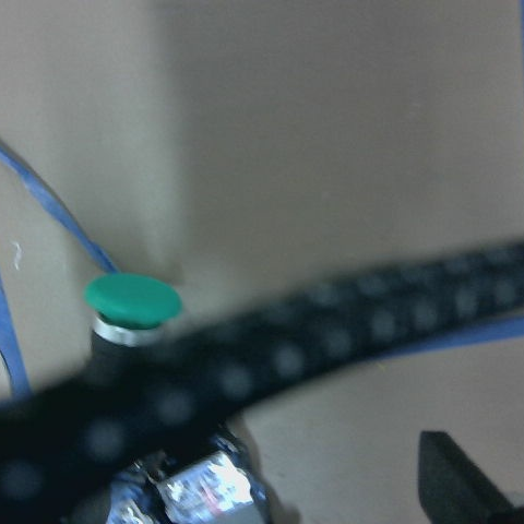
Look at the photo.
The axial distance from the jaws to the green button is 38 mm.
Laterally, the green button lies away from the gripper tips by 46 mm to the left.
